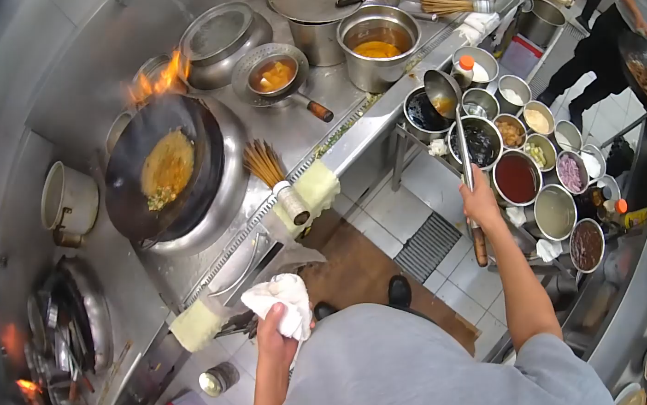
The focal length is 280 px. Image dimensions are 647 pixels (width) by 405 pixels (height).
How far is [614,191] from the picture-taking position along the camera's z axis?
562 millimetres

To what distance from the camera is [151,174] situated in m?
0.825

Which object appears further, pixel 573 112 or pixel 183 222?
pixel 573 112

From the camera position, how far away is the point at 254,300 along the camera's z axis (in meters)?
0.425

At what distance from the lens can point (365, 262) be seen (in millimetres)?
1517

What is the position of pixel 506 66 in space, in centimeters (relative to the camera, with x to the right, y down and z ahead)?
(130.1, -101.1, 157.5)

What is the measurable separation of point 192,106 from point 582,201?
1.153 meters

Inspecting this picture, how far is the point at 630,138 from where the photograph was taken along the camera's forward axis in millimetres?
1265

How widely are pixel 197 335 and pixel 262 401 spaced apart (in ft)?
1.572

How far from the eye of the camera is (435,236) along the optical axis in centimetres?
150.0

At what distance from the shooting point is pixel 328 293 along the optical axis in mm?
1517

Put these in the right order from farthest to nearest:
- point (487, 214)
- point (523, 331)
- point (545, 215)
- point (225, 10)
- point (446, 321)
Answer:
point (446, 321), point (225, 10), point (545, 215), point (487, 214), point (523, 331)

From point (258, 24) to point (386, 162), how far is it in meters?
0.837

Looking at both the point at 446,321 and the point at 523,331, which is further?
the point at 446,321

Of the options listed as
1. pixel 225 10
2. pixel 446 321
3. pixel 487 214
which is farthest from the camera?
pixel 446 321

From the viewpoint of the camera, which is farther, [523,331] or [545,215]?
[545,215]

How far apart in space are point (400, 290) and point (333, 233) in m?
0.479

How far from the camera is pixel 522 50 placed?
4.378 ft

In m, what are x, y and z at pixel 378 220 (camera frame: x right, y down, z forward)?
(0.307, 0.103, 1.567)

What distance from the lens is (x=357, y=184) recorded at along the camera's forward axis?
1322 mm

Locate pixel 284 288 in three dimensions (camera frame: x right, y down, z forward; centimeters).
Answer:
(-6.5, 13.8, 44.0)

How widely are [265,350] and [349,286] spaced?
3.752 ft

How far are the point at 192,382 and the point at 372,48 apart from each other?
224.3 cm
